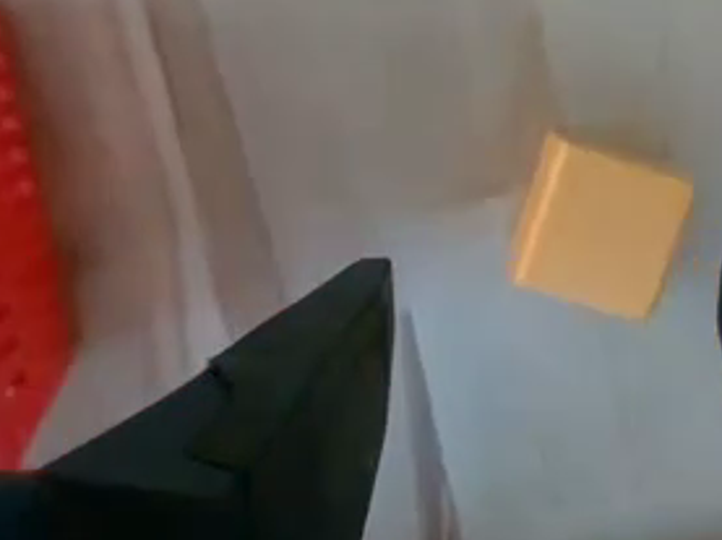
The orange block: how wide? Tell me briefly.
Roughly 33 mm.
